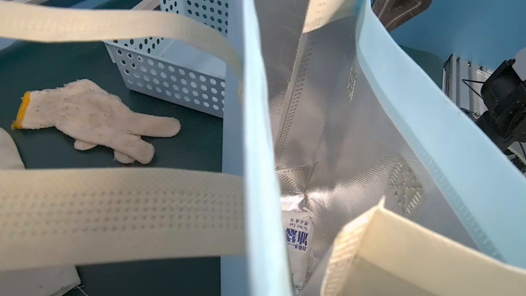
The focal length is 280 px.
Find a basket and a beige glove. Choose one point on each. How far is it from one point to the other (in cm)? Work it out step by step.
Basket: pixel (165, 68), depth ≈ 37.5 cm
Beige glove: pixel (89, 114), depth ≈ 36.6 cm
Offset in the image plane ≈ 11.4 cm
Depth offset = 37.5 - 36.6 = 0.9 cm
Straight-line distance = sqrt(offset in the image plane^2 + depth offset^2) = sqrt(11.4^2 + 0.9^2) = 11.4 cm
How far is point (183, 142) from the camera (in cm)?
38.4
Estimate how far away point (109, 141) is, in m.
0.351
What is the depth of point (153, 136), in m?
0.379
